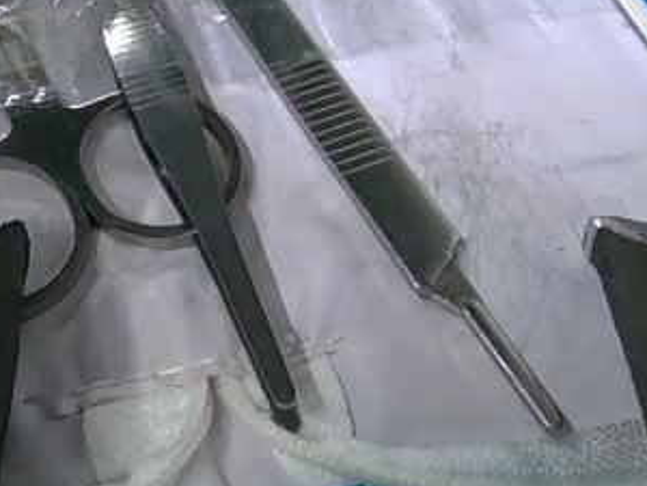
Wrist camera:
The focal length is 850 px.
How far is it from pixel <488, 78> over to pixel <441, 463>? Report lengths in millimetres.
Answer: Estimated: 68 mm.
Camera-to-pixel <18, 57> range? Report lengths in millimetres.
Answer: About 131 mm from the camera.
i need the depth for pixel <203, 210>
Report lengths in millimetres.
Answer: Somewhere near 115 mm.
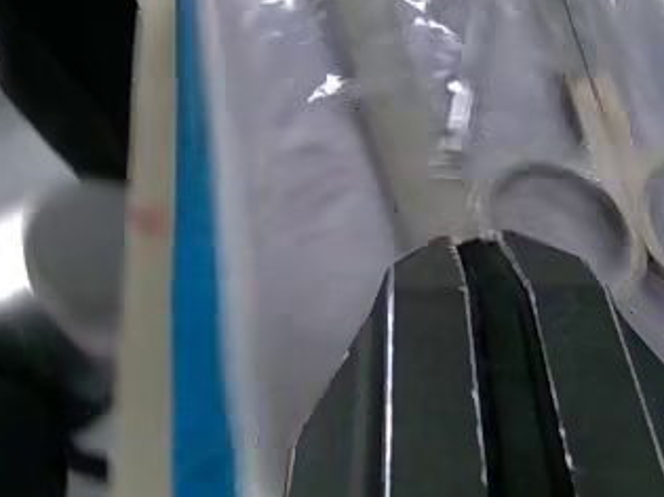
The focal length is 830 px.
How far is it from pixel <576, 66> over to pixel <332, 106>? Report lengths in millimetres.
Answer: Estimated: 41 mm.
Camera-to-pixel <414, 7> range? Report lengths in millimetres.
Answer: About 142 mm from the camera.
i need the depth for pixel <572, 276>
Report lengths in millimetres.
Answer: Somewhere near 75 mm.
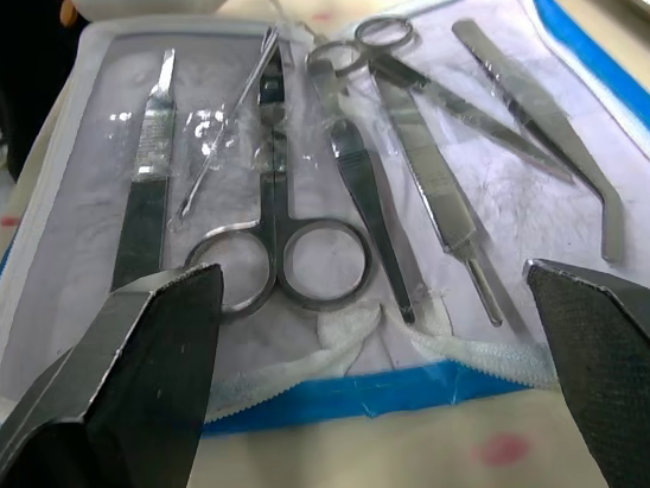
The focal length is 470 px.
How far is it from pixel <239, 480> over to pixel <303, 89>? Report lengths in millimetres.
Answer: Estimated: 123 mm.
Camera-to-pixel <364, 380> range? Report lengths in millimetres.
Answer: About 100 mm from the camera.
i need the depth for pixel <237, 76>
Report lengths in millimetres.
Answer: Somewhere near 165 mm.
